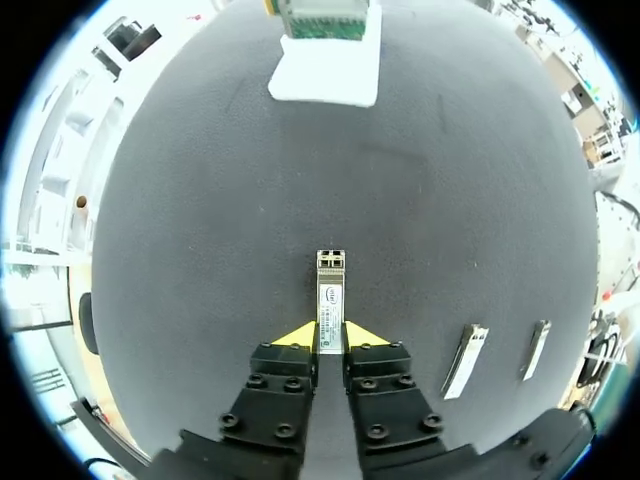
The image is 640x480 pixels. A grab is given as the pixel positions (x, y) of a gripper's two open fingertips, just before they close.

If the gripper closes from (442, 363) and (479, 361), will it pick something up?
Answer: Yes

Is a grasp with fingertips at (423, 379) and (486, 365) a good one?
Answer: Yes

